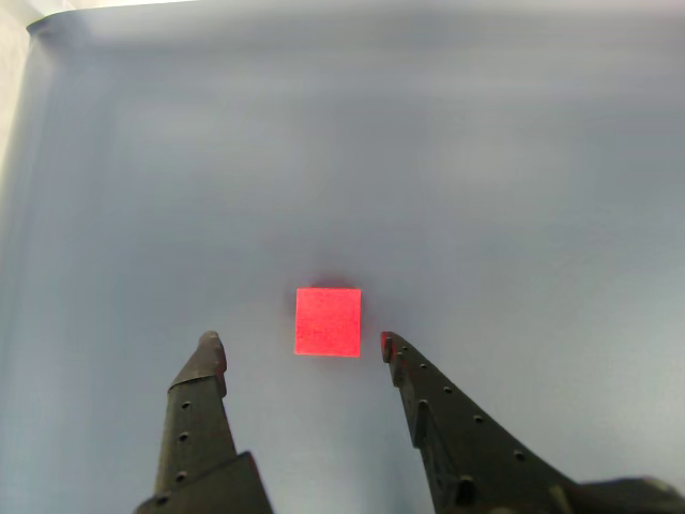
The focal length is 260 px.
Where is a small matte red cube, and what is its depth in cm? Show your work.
Pixel: (328, 319)
Endpoints: (328, 287), (328, 356)
Size in pixels = 356 - 287 = 69 px
True size ≈ 3.4 cm
Distance from the camera = focal length × true size / size in pixels = 260 × 3.4 / 69 = 12.8 cm
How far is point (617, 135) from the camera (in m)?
0.17
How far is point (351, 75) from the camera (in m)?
0.18
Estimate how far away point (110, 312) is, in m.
0.17
